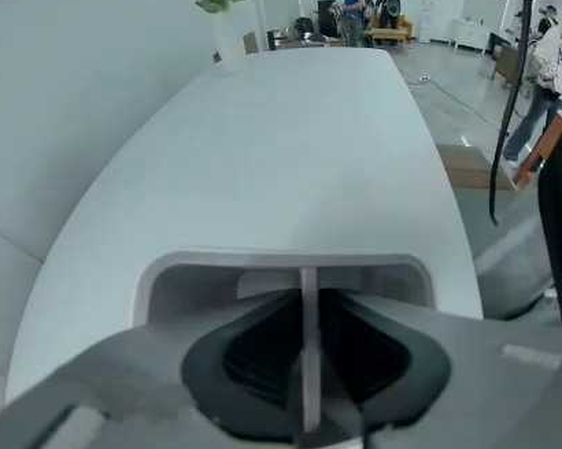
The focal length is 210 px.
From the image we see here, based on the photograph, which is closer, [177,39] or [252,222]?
[252,222]

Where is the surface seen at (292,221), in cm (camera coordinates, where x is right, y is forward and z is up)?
(1.3, 23.0, 0.4)

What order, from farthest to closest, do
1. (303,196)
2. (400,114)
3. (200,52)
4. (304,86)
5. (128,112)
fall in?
(200,52) > (128,112) > (304,86) > (400,114) > (303,196)

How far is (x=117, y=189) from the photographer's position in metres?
0.333

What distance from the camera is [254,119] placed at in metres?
0.348

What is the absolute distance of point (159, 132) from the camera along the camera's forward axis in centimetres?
40.7

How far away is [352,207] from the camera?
224mm

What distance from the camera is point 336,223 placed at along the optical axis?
21.8 cm

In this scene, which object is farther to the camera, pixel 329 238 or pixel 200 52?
pixel 200 52

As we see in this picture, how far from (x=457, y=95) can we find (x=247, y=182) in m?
2.891

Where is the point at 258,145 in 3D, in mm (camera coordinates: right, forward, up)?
(-37, 307, 122)

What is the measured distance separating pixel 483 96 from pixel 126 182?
3384mm

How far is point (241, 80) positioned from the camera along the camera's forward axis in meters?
0.471

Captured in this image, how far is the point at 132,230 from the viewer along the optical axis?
0.896 ft

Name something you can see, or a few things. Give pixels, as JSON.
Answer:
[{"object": "box", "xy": [310, 311]}]

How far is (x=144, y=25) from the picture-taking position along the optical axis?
417 millimetres

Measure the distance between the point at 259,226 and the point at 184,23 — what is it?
0.914 meters

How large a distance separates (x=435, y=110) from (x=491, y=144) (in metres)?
0.672
